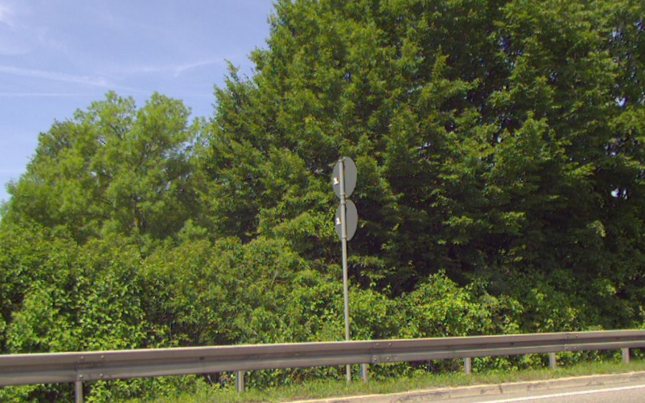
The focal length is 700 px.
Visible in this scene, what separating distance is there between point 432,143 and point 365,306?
3.86 metres

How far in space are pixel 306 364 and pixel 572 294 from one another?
8172 millimetres

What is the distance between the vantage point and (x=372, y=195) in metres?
13.5

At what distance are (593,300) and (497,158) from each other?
409 centimetres

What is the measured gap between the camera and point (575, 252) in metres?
16.4

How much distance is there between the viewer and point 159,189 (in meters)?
25.7

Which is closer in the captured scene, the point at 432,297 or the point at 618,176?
the point at 432,297

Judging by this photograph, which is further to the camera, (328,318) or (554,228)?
(554,228)

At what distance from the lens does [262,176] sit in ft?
46.0

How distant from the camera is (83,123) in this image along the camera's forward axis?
27.3 m

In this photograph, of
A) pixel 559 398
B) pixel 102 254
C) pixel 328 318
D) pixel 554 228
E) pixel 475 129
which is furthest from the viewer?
pixel 554 228

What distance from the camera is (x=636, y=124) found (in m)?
16.0

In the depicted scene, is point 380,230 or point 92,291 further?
point 380,230

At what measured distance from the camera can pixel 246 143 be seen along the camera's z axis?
48.6 ft

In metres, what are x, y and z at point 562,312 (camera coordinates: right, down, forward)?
(5.19, 2.35, 15.62)

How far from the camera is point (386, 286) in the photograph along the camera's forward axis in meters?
14.8

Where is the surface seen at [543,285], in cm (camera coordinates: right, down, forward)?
(473, 176, 1551)

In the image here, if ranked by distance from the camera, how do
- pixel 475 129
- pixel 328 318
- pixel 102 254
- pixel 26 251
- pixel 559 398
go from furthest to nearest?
pixel 475 129
pixel 328 318
pixel 102 254
pixel 26 251
pixel 559 398

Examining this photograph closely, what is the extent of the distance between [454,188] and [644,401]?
287 inches

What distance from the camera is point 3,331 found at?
30.1 feet

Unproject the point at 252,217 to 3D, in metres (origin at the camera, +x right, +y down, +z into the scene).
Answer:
(-1.77, 0.39, 17.56)

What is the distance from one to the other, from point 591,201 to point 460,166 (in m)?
5.39

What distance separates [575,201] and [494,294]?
4.19m
